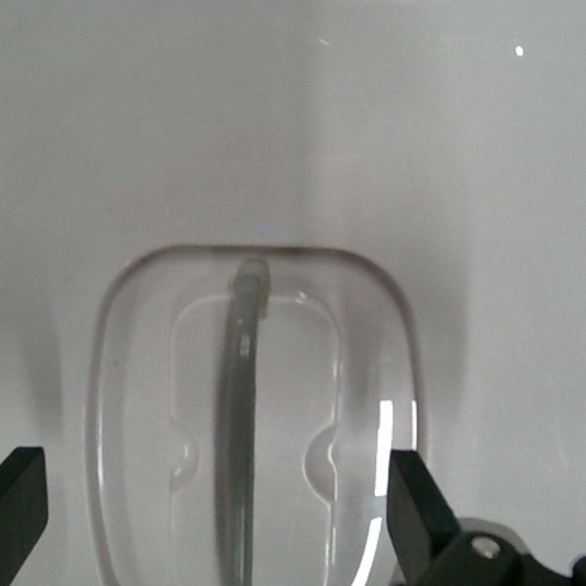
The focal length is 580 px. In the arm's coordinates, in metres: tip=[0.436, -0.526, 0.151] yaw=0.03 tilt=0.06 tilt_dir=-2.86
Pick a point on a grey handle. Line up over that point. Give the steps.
Grey handle: pixel (239, 433)
Going straight down, the gripper lands at: (218, 474)
Gap right in the picture ≈ 0.006 m
Gap up in the picture ≈ 0.013 m
Picture right, in the arm's axes = (cos(yaw), sin(yaw)) = (cos(0.03), sin(0.03)) = (1.000, 0.030)
Picture up, in the arm's axes = (-sin(yaw), cos(yaw)) = (-0.030, 1.000)
Move = gap right × picture right + gap up × picture up = 0.006 × (1.000, 0.030) + 0.013 × (-0.030, 1.000) = (0.006, 0.013) m
Target = tip + move = (0.436, -0.526) + (0.006, 0.013) = (0.442, -0.513) m
Distance to move = √(0.006² + 0.013²) = 0.014 m
Lined up to begin with (within 0.02 m)? 0.014 < 0.02, so yes
